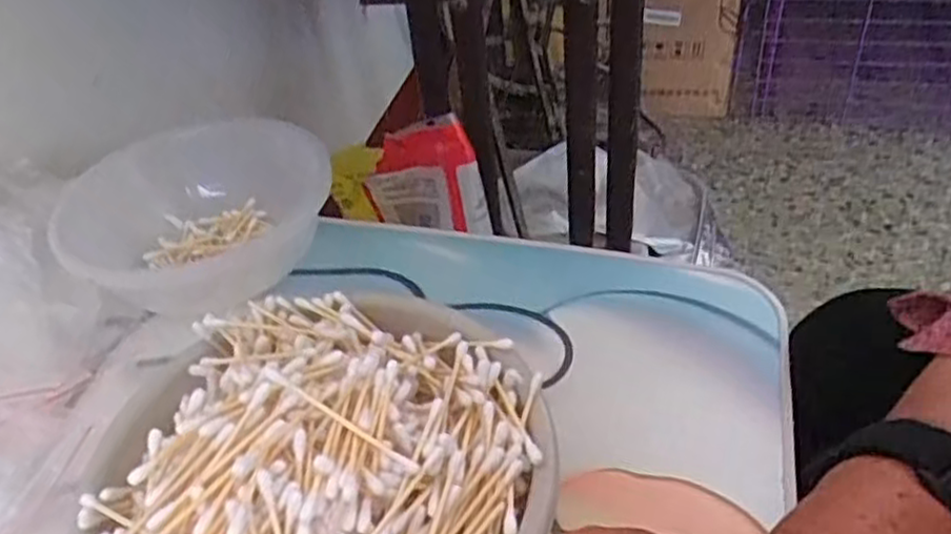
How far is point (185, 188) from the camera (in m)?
0.451
